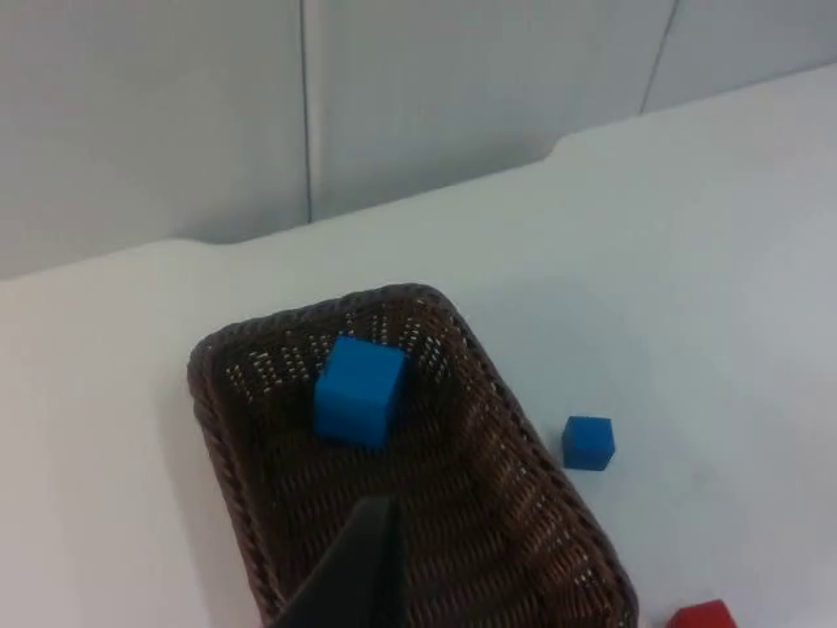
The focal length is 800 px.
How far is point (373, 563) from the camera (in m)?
0.123
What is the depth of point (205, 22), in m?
0.585
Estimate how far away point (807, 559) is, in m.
0.538
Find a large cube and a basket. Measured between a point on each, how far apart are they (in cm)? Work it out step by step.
Large cube: at (356, 390), depth ≈ 51.9 cm
Basket: at (523, 486), depth ≈ 50.7 cm
Difference in the image plane ≈ 12.2 cm
Depth difference = 51.9 − 50.7 = 1.2 cm
Straight-line distance = √(difference in the image plane² + depth difference²) = √(12.2² + 1.2²) = 12.3 cm
